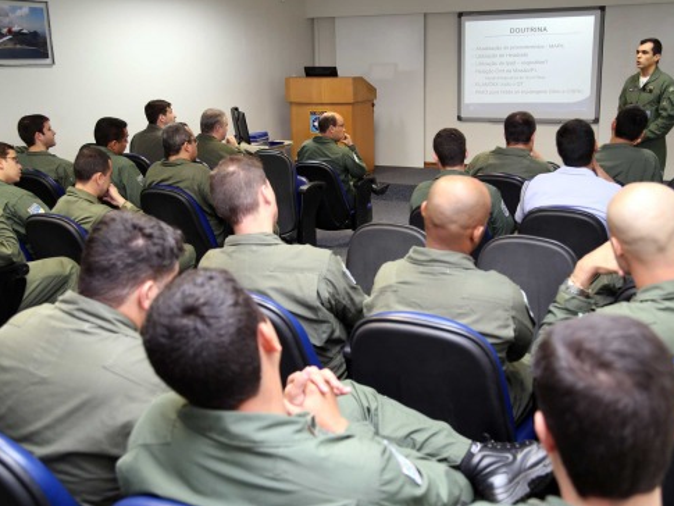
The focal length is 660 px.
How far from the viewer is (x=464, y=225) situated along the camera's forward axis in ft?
6.69

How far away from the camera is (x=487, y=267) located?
9.09 feet

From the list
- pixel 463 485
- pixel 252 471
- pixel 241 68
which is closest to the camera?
pixel 252 471

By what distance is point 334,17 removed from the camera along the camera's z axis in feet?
31.6

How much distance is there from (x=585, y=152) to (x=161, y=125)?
3975 millimetres

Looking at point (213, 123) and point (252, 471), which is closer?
point (252, 471)

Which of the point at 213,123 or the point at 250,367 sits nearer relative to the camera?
the point at 250,367

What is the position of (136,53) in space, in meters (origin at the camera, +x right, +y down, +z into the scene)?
(-2.15, -2.14, 7.07)

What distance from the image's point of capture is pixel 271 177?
5.09m

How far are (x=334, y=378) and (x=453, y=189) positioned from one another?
916 millimetres

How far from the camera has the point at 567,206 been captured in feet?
10.2

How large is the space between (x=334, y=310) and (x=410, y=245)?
2.71 ft

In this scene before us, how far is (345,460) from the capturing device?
1044mm

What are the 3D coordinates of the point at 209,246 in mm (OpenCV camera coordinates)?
(-804, -40, 4136)

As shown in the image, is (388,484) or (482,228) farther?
(482,228)

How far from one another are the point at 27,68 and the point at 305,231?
306 centimetres

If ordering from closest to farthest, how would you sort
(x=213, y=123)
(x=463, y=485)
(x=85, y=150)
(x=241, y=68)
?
(x=463, y=485) < (x=85, y=150) < (x=213, y=123) < (x=241, y=68)

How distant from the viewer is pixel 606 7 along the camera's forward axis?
7.80m

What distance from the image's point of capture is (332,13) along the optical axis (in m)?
9.47

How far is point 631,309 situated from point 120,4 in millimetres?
6573

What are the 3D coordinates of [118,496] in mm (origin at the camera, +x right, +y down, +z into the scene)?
(-473, 529, 1433)

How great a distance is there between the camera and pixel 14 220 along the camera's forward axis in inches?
145

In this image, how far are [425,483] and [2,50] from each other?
5910mm
